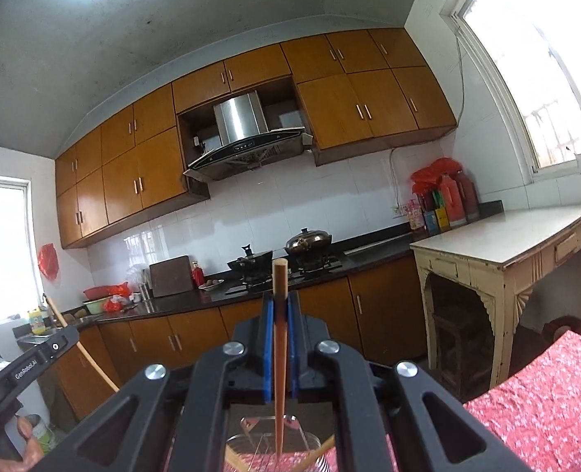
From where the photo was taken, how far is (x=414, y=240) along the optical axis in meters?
1.418

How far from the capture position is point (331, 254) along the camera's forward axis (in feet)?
5.709

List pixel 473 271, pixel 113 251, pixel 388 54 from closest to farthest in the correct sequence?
pixel 473 271 < pixel 388 54 < pixel 113 251

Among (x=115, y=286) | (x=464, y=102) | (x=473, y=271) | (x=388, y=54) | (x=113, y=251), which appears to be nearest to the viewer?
(x=473, y=271)

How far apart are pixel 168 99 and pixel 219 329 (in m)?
1.621

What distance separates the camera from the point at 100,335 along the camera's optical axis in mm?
1385

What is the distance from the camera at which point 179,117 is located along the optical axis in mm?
1525

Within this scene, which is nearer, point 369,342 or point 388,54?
point 369,342

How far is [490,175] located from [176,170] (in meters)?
2.061

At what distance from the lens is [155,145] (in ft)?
4.997

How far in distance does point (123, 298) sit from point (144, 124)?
4.726 ft

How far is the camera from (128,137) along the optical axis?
5.057 ft

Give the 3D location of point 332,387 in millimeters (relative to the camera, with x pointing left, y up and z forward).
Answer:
(-13, -45, 65)

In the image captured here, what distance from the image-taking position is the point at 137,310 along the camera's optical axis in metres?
1.499

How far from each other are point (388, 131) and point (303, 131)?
1.791 ft

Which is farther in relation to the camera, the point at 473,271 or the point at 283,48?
the point at 283,48

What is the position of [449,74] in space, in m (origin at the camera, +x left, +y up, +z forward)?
(-1.091, 1.094, 1.201)

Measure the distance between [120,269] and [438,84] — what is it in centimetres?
307.3

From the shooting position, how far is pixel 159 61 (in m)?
1.463

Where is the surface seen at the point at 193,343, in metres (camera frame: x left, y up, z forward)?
(0.571, -0.642, 1.330)

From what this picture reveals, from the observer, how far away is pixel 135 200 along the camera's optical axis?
1.543m

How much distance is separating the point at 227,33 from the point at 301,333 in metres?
2.119
